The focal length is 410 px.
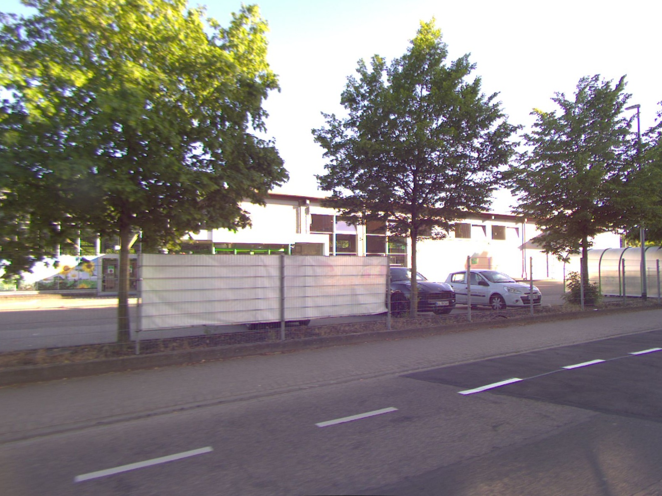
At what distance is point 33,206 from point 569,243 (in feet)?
43.6

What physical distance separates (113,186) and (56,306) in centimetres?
1394

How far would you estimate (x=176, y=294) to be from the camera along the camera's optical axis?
7.13m

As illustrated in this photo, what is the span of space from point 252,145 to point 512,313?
8237mm

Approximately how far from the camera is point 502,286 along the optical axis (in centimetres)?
1357

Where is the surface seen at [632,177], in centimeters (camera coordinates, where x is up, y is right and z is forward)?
(226, 1000, 1299)

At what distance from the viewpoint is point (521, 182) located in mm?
14320

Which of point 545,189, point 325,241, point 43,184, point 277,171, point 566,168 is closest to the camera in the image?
point 43,184

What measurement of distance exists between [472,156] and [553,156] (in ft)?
19.4

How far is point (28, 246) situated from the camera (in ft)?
23.7

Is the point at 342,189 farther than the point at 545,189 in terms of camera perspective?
No

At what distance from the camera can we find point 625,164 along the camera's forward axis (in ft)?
40.9

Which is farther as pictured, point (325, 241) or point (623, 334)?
point (325, 241)

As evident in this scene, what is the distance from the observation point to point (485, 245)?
40.0 m

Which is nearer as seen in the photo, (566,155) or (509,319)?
(509,319)

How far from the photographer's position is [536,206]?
46.9 ft

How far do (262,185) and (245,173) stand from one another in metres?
1.32

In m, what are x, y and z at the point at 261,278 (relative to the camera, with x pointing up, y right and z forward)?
(-0.56, -1.32, 7.83)

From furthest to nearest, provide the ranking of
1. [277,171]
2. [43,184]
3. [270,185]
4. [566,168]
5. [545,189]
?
[566,168] → [545,189] → [270,185] → [277,171] → [43,184]

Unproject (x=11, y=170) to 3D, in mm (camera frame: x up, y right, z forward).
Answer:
(986, -4217, 5634)

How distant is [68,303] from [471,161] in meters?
17.3

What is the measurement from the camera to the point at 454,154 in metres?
10.2

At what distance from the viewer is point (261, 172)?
7931 mm
